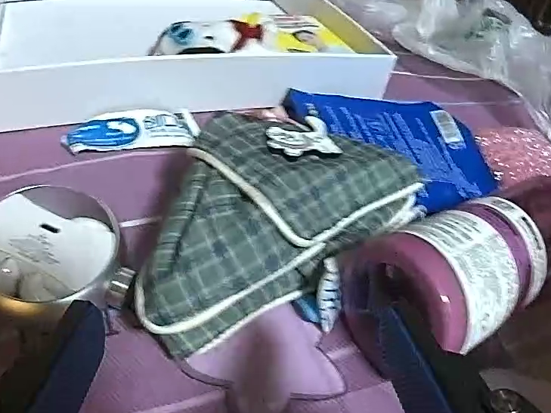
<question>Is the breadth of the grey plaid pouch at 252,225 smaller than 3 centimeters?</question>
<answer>nope</answer>
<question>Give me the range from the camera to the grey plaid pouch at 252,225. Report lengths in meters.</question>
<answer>about 0.16 meters</answer>
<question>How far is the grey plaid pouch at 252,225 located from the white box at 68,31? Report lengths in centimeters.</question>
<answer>about 25 centimeters</answer>
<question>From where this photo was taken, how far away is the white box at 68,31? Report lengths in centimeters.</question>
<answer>about 32 centimeters</answer>
